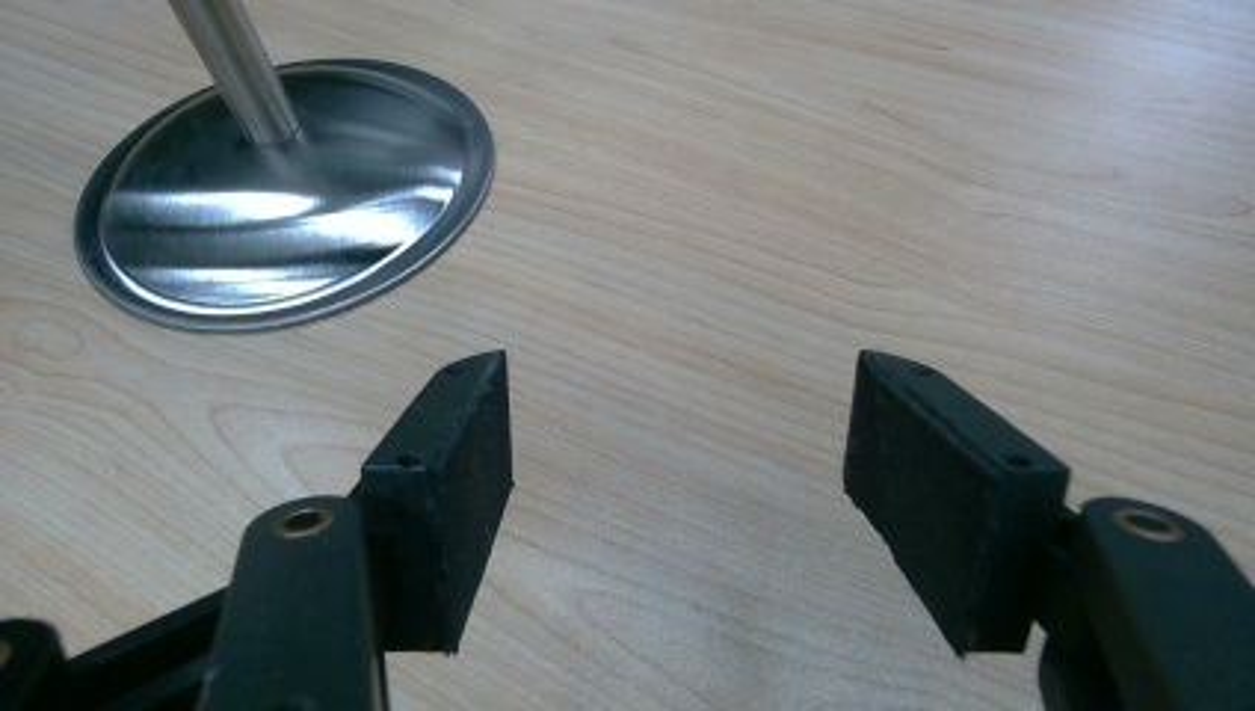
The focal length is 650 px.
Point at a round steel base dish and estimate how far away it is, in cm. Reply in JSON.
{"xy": [241, 235], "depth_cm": 21.3}
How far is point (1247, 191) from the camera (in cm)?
23.3
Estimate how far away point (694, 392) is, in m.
0.185
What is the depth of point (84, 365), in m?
0.191
